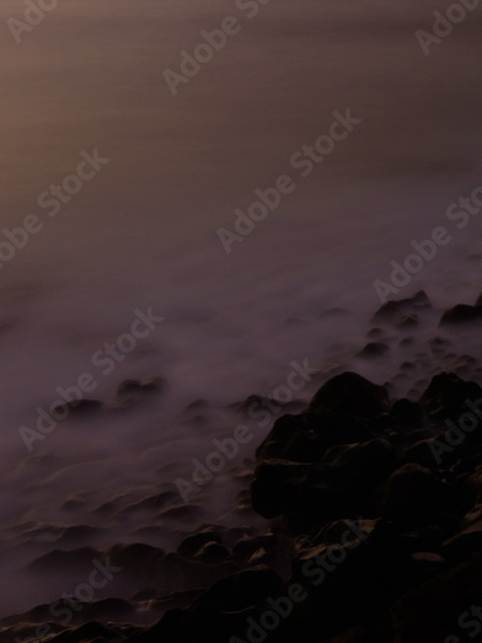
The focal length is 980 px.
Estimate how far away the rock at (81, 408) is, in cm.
674.2
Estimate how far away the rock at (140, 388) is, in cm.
698.4
